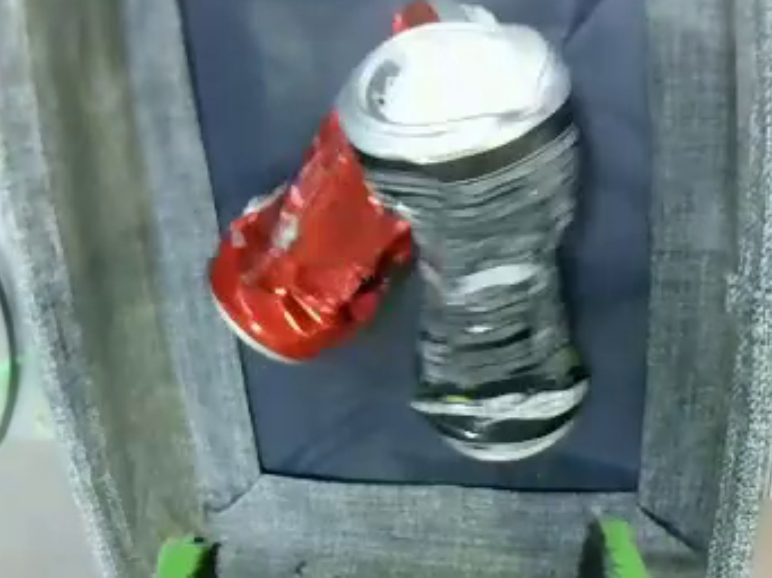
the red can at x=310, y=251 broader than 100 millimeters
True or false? false
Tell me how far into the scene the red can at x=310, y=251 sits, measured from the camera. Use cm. 24.8 centimeters
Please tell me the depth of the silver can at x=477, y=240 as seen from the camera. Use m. 0.241 meters
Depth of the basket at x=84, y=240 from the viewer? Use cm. 26.7 centimeters
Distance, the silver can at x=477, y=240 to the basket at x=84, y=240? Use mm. 132 millimeters
